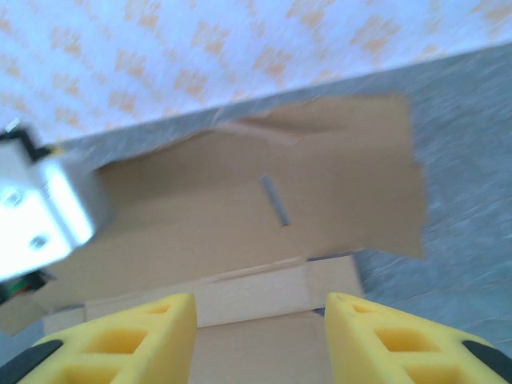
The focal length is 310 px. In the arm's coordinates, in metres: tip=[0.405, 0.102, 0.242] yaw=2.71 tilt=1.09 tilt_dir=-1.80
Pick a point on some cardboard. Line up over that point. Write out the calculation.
Cardboard: pixel (198, 218)
Where the gripper would land: (354, 366)
Gap right in the image ≈ -0.101 m
Gap up in the image ≈ 0.109 m
Image right, in the arm's axes = (cos(yaw), sin(yaw)) = (cos(2.71), sin(2.71)) = (-0.908, 0.418)
Image up, in the arm's axes = (-sin(yaw), cos(yaw)) = (-0.418, -0.908)
Move = gap right × image right + gap up × image up = -0.101 × (-0.908, 0.418) + 0.109 × (-0.418, -0.908) = (0.046, -0.141) m
New position = tip + move = (0.405, 0.102) + (0.046, -0.141) = (0.451, -0.039) m
Distance to move = √(0.046² + (-0.141)²) = 0.148 m
Lined up before the move (within 0.02 m)? 0.148 ≥ 0.02, so no
